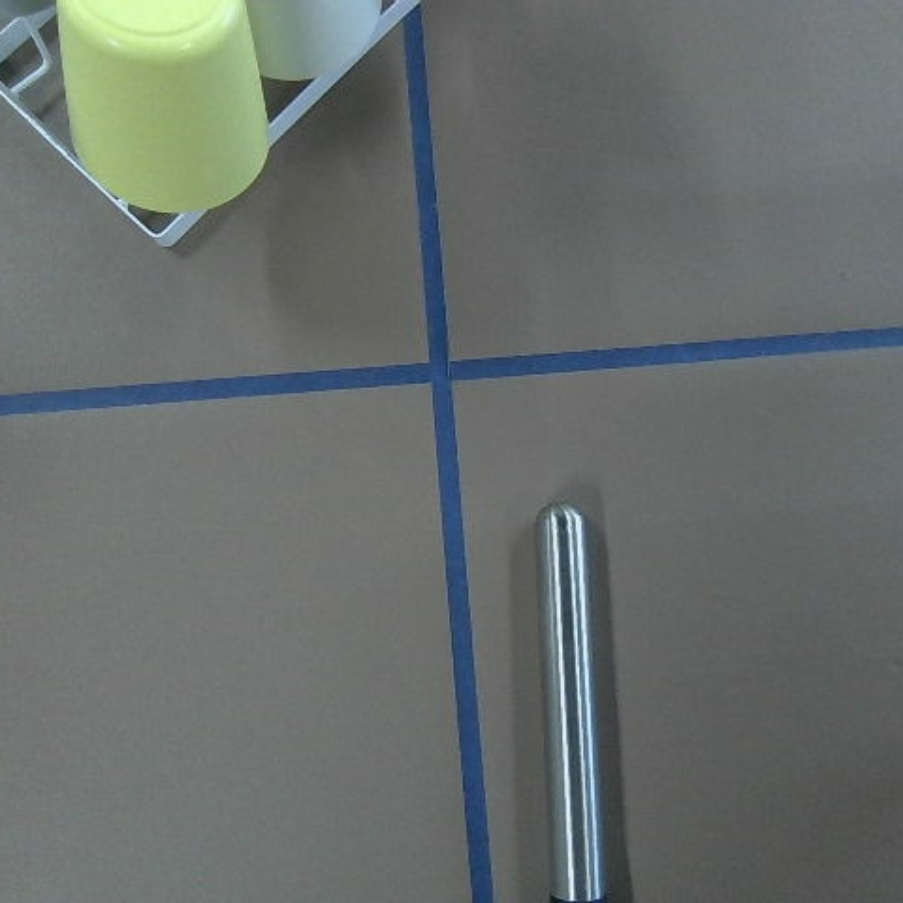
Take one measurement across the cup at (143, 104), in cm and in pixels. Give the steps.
Physical size ≈ 6.9 cm
Edge pixels: (71, 109), (262, 96)
Apparent size = sqrt((262 - 71)^2 + (109 - 96)^2) = 191 px
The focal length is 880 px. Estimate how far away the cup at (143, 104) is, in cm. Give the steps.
Distance = focal length * physical size / apparent size = 880 * 6.9 / 191 = 31.8 cm
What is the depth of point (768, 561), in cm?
42.3
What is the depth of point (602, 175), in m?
0.442
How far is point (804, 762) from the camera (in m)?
0.414
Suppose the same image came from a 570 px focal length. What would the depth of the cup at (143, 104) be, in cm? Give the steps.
Distance = focal length * physical size / apparent size = 570 * 6.9 / 191 = 20.6 cm
